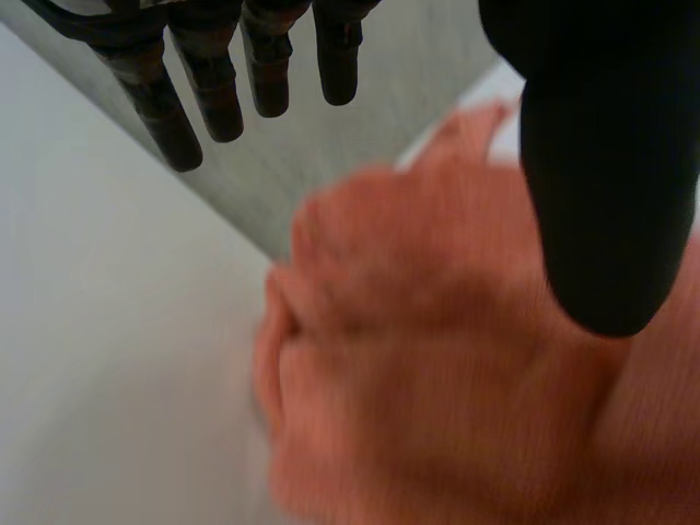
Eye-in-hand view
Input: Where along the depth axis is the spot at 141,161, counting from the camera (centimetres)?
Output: ~47.4 cm
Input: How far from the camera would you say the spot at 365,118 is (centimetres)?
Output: ~54.5 cm
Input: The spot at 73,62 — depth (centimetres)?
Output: ~47.1 cm
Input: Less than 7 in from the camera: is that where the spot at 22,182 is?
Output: Nope
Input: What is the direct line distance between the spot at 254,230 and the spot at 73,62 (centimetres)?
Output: ~27.1 cm
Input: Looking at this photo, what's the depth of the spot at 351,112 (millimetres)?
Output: ~539 mm
